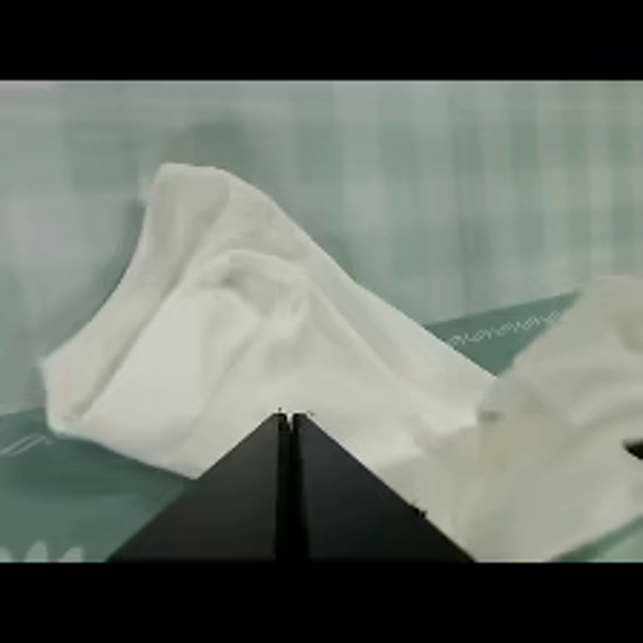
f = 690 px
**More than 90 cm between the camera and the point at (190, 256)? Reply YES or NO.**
NO.

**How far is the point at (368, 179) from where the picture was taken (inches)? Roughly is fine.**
20 in, roughly.

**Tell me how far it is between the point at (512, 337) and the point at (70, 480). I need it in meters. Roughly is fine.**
0.40 m or so.

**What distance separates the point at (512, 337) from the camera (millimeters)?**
The camera is 617 mm from the point at (512, 337).

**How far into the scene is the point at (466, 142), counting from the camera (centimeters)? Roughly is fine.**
The point at (466, 142) sits about 57 cm away.

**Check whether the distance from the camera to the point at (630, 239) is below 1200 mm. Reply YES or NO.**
YES.

